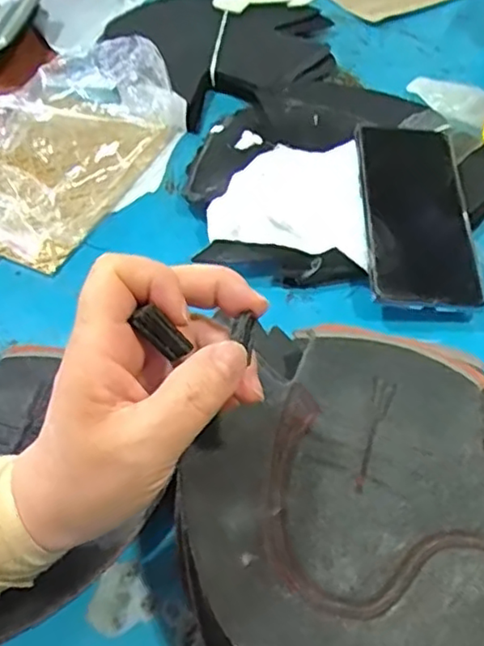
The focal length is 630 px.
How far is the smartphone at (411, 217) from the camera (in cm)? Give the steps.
Edges: (410, 129), (428, 307)
Real span across the view ≈ 12.4 cm
Span in pixels = √((428 − 410)² + (307 − 129)²) = 179 px
Depth = focal length × real span / span in pixels = 630 × 12.4 / 179 = 43.6 cm
